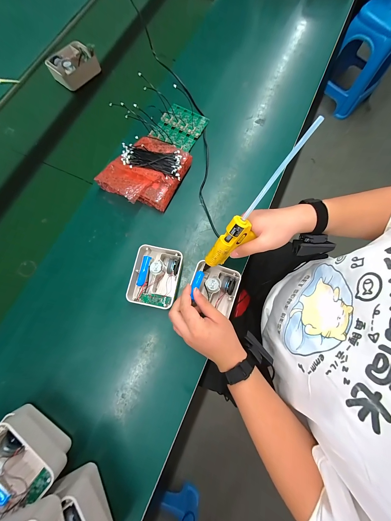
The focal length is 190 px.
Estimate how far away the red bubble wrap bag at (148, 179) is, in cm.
49.1
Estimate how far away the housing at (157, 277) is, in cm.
43.9
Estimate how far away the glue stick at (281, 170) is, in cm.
29.4
